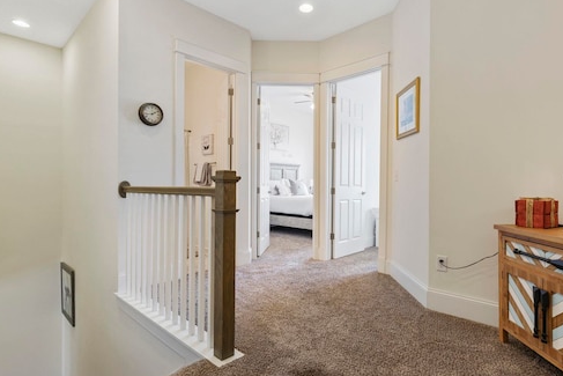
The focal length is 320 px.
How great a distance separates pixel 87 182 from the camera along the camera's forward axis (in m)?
3.37

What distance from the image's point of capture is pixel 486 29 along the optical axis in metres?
2.01

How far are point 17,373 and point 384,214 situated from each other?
4.76m

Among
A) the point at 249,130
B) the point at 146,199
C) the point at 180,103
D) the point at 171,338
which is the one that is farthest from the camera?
the point at 249,130

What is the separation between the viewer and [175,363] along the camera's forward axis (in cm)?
202

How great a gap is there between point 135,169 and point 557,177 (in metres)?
3.08

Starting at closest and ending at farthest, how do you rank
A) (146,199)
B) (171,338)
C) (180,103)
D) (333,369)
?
(333,369)
(171,338)
(146,199)
(180,103)

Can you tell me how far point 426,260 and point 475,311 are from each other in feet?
1.50

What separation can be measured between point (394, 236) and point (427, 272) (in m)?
0.73

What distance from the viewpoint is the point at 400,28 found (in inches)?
112

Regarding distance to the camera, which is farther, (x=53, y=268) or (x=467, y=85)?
(x=53, y=268)

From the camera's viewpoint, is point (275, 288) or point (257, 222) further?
point (257, 222)

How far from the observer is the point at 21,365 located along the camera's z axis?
4110mm

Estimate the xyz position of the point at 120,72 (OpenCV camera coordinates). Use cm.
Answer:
(-130, -95, 272)

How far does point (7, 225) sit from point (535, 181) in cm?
523

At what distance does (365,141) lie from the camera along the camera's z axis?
436cm

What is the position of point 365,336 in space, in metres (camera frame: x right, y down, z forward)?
(0.52, 0.91, 1.89)

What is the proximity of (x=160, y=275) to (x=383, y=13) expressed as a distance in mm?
3138

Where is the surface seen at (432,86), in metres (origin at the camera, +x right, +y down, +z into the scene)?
(1.13, -0.75, 2.24)

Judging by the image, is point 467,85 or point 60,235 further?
point 60,235

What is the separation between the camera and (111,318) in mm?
2850

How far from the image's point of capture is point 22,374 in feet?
13.5

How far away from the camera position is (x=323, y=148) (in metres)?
3.65
